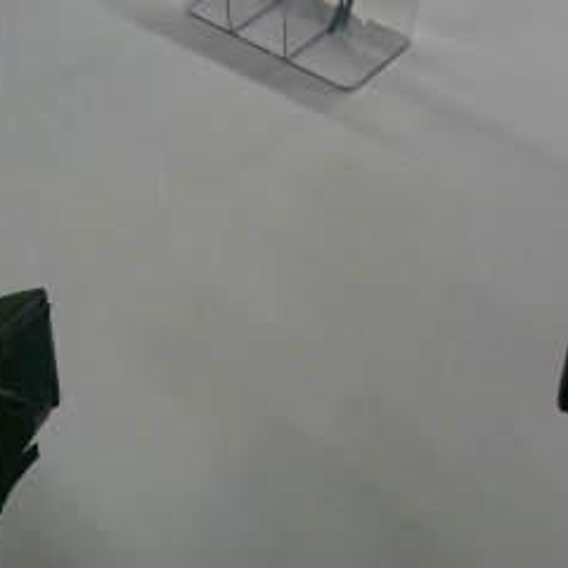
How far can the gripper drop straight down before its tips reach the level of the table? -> I'd estimate 7.6 centimetres.
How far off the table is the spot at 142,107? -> Its height is 0.0 centimetres.
